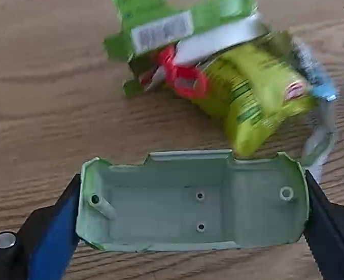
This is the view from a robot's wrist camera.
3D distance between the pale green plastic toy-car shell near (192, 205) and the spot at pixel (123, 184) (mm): 24
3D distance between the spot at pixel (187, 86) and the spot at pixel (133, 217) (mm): 102
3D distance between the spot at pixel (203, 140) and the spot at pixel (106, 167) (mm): 112
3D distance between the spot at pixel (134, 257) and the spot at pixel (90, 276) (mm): 28
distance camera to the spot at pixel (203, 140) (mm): 209
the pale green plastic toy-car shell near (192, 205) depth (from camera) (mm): 101
